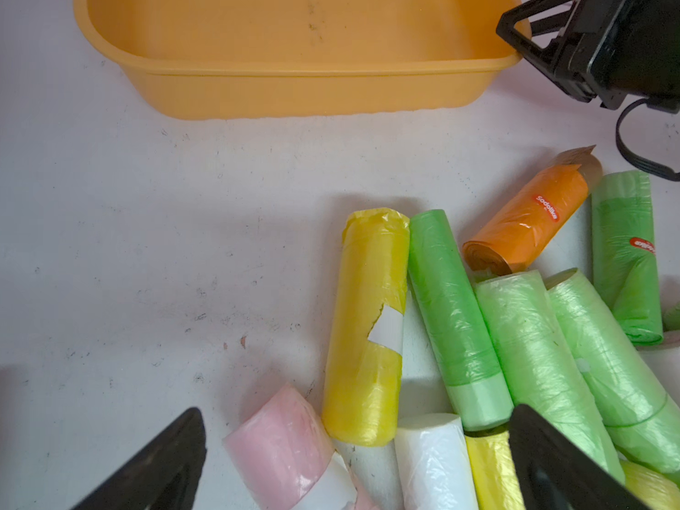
If you read the photo like a line of English text, does the orange roll at (509, 241) come before or after the middle? after
In image coordinates where x increases rightward, what sign, negative or positive, does the horizontal displacement from the yellow roll at (362, 374) to the orange roll at (509, 241) have? positive
Viewing this photo on a small screen that starts at the top and scrolls down, which of the orange roll at (509, 241) or the yellow roll at (362, 374) comes into view last? the yellow roll
